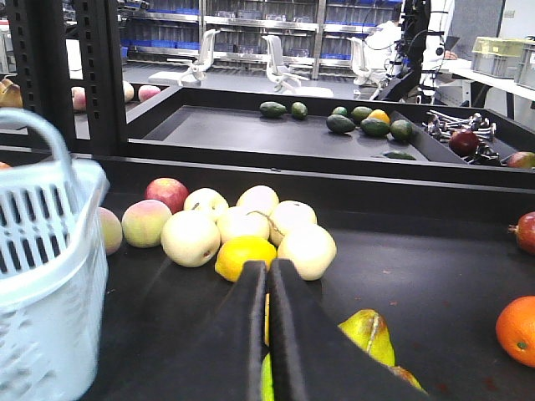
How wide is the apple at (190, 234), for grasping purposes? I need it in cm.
8.1
